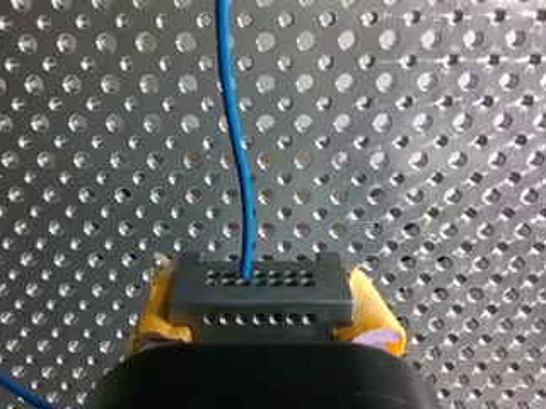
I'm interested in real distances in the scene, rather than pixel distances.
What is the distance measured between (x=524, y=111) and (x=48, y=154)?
251 millimetres

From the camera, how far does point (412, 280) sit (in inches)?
11.82

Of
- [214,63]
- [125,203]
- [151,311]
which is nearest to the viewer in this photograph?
[151,311]

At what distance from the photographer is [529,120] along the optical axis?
0.27 meters

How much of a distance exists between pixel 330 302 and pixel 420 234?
187 mm

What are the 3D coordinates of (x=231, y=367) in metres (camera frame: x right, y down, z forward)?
(-0.007, 0.026, 0.080)

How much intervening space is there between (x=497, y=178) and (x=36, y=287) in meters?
0.27

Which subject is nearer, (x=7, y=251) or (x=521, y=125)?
(x=521, y=125)

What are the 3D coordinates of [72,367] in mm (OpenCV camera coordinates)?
(-128, 104, 323)

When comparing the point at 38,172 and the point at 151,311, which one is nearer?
the point at 151,311

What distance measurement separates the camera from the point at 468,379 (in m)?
0.33

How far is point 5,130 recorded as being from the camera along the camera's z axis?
0.895 feet

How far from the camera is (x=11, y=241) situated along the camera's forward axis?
29.6cm

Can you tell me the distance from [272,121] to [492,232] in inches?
5.40

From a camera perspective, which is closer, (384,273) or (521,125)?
(521,125)

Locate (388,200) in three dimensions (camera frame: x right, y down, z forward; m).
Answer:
(0.063, -0.002, 0.284)

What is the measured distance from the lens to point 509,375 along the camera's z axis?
322 mm

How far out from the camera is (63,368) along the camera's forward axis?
323mm

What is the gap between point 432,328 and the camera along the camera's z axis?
0.31 meters

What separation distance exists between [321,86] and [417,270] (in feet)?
0.39

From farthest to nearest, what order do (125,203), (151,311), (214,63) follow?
(125,203) > (214,63) > (151,311)

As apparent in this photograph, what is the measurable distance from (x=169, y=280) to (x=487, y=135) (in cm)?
20.5

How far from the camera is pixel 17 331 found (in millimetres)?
314
